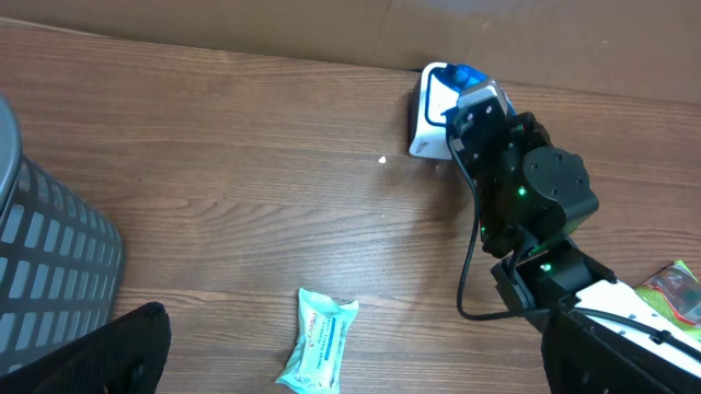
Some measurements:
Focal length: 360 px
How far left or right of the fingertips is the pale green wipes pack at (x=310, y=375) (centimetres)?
4.8 centimetres to the left
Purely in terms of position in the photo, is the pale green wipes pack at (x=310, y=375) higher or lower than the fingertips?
lower
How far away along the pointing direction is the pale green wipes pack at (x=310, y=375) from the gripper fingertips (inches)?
8.3 inches
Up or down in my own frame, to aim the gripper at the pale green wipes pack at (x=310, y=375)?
down
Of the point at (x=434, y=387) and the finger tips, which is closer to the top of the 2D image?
the finger tips
